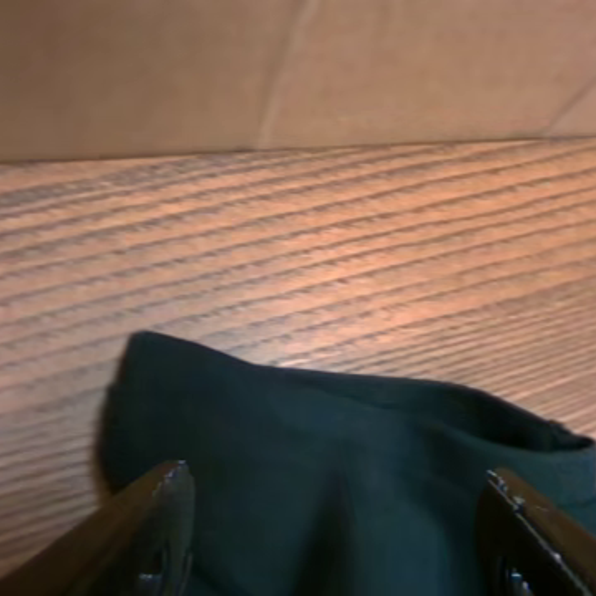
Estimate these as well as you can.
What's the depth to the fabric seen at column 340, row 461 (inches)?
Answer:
6.6
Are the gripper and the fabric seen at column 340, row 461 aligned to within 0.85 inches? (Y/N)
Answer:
N
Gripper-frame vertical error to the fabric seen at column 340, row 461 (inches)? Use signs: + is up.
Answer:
-1.8
